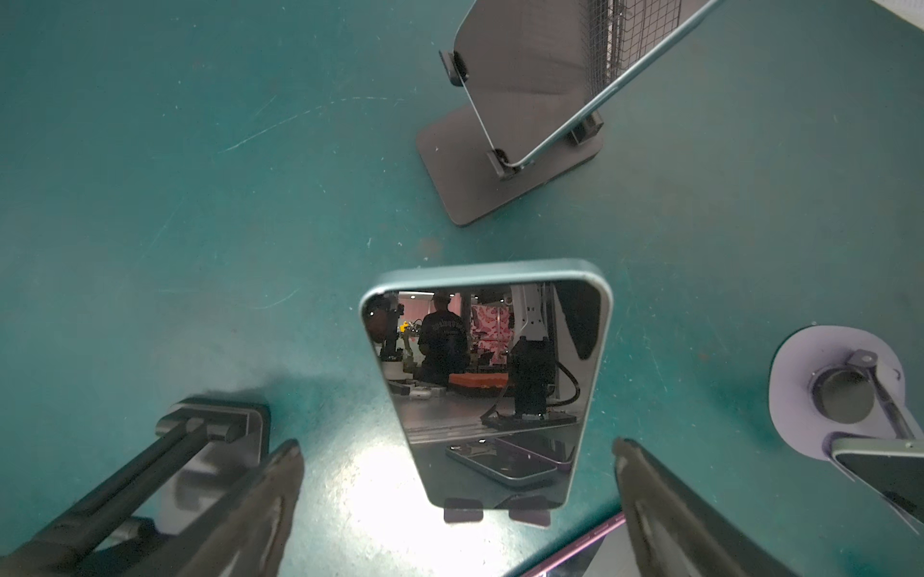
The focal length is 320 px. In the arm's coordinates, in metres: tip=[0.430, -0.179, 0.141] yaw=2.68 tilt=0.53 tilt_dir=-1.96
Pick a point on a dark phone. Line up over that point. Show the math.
Dark phone: pixel (485, 380)
Going straight down, the gripper lands at: (456, 427)
Error right in the picture ≈ 0.010 m
Error up in the picture ≈ 0.020 m
Picture right, in the arm's axes = (cos(yaw), sin(yaw)) = (cos(2.68), sin(2.68)) = (-0.895, 0.445)
Picture up, in the arm's axes = (-sin(yaw), cos(yaw)) = (-0.445, -0.895)
Move = error right · picture right + error up · picture up = 0.010 · (-0.895, 0.445) + 0.020 · (-0.445, -0.895) = (-0.018, -0.013) m
Goal = tip + move = (0.430, -0.179) + (-0.018, -0.013) = (0.412, -0.192) m
Length of the move = √((-0.018)² + (-0.013)²) = 0.022 m
Lined up to begin with (within 0.02 m)? 0.022 ≥ 0.02, so no
